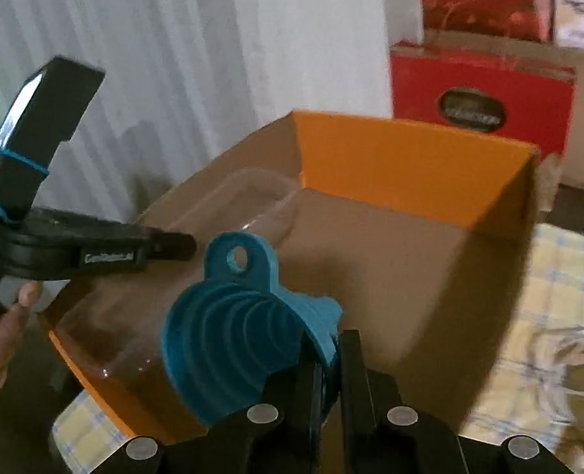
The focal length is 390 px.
The distance between the lens and the point at [410, 268] is 304 mm.
The depth of the point at [421, 60] is 549 mm.
As the crow flies, the point at [421, 60] to the point at [240, 455] is 618 mm.
The distance from the camera to the point at [27, 108] comes out to 132 mm.
The picture puts the point at [240, 455] at a depth of 64 mm.
